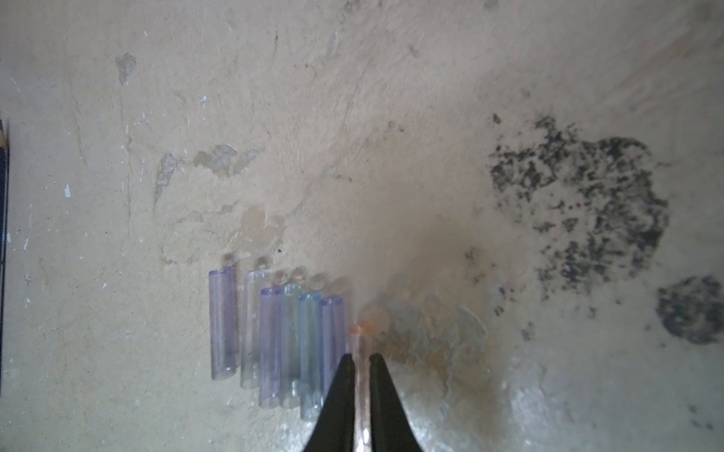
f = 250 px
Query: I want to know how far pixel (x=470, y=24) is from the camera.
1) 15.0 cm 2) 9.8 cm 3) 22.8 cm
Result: 2
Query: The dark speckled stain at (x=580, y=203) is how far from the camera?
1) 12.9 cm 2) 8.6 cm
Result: 2
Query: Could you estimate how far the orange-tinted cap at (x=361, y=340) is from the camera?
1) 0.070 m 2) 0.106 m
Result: 2
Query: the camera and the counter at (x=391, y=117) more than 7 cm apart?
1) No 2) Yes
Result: 2
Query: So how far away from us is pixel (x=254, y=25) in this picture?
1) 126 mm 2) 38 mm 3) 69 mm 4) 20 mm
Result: 1
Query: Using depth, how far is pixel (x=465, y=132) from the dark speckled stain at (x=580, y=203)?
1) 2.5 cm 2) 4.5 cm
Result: 2
